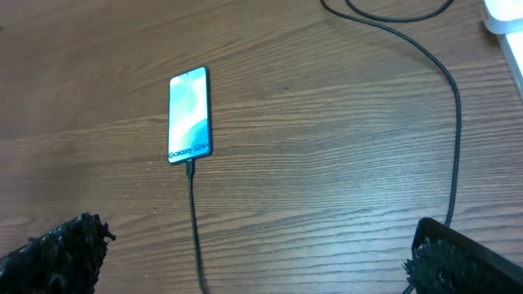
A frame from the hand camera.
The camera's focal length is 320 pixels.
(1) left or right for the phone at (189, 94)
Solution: left
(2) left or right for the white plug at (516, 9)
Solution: right
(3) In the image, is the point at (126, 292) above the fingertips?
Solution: no
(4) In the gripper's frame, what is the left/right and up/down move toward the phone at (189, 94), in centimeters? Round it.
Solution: 12 left / 11 down
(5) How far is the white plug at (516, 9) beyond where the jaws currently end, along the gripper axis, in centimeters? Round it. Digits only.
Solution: 27
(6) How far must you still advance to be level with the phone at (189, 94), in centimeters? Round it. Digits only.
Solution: 41
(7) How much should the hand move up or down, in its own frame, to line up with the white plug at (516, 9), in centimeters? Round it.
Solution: 4 up
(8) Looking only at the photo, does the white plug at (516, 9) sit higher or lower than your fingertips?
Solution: higher
